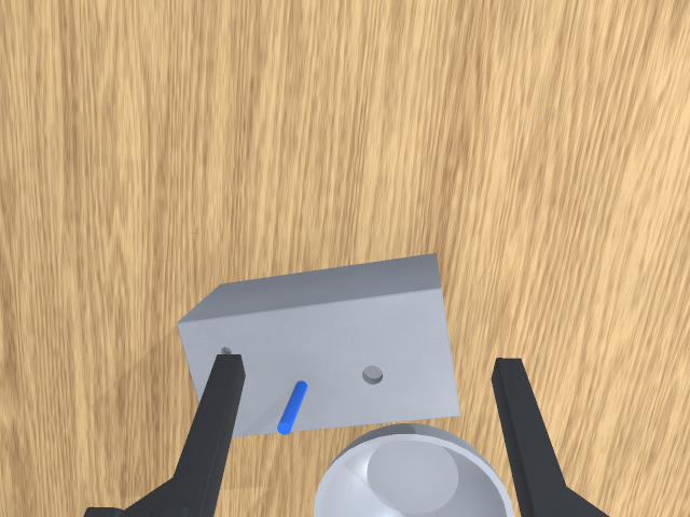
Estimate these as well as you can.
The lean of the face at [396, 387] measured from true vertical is 90°.
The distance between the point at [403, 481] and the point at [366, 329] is 11 centimetres.
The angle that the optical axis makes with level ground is 73°.
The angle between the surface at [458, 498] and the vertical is 53°.
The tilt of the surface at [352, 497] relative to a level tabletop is 50°.
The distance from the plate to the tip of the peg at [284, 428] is 3 centimetres.
